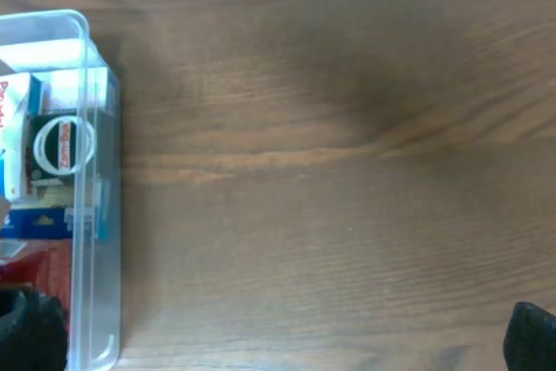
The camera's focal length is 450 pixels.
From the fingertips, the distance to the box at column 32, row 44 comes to 431 millimeters.
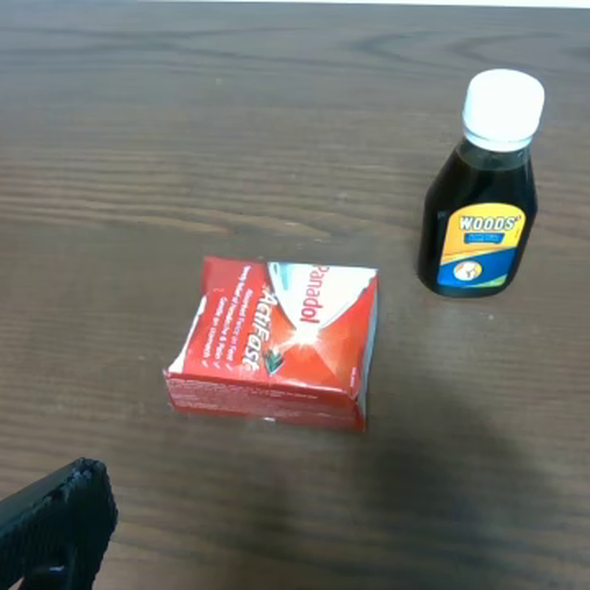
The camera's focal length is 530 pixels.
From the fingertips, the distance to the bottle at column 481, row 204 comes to 168 millimeters.
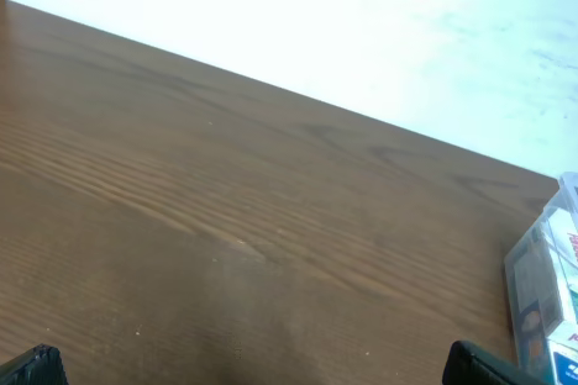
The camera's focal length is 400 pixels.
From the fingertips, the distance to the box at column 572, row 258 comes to 344 millimeters.
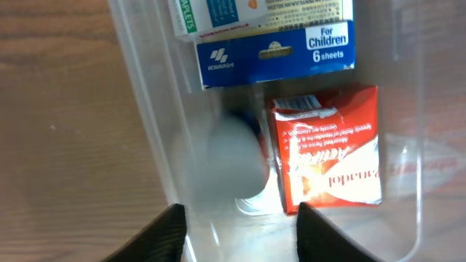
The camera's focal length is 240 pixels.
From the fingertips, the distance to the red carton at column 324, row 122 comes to 85 millimeters.
